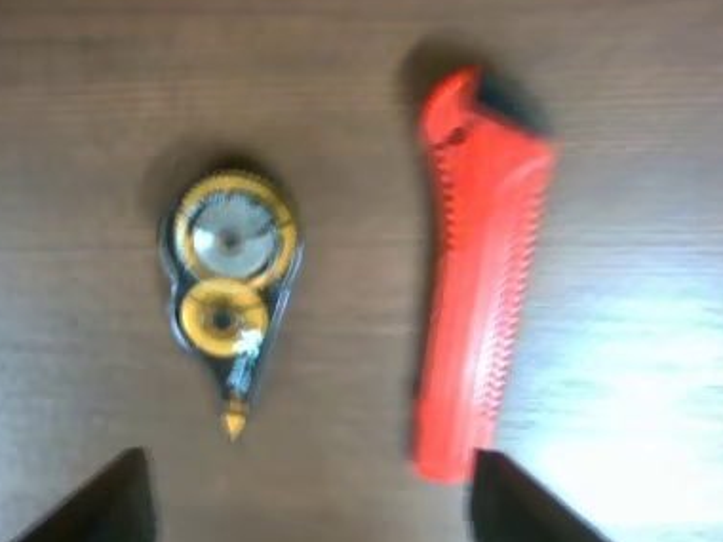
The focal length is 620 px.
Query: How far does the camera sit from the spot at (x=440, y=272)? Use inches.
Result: 8 inches
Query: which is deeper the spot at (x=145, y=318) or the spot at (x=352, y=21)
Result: the spot at (x=145, y=318)
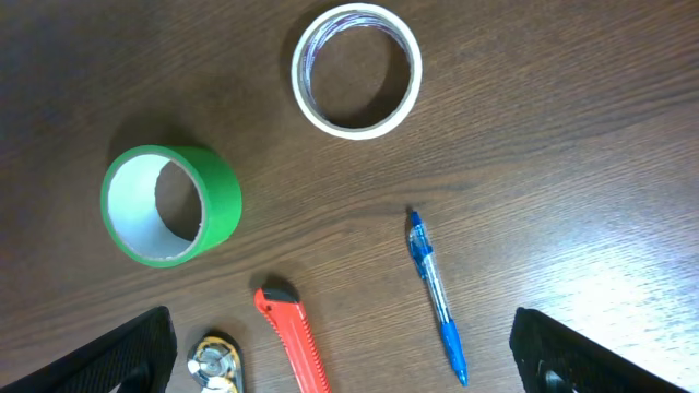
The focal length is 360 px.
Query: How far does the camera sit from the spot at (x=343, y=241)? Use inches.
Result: 11 inches
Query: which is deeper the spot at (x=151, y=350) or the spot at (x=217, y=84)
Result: the spot at (x=217, y=84)
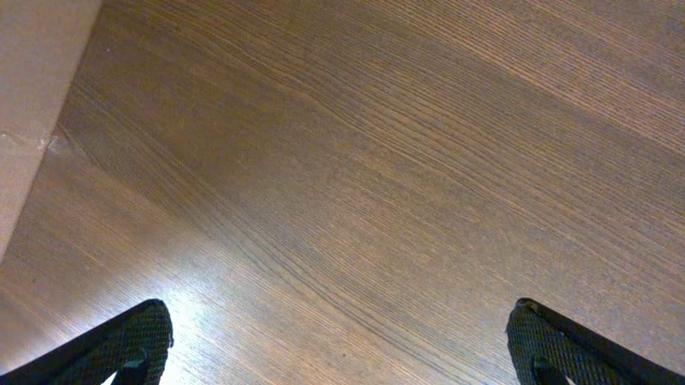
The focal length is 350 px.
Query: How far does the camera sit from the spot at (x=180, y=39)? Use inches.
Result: 14 inches
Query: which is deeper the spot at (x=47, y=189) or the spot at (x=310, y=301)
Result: the spot at (x=47, y=189)
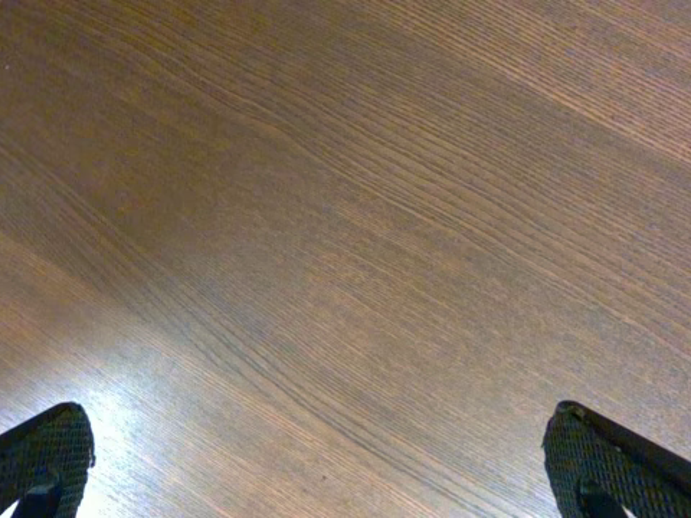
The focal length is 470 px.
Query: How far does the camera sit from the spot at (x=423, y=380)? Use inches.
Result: 13 inches
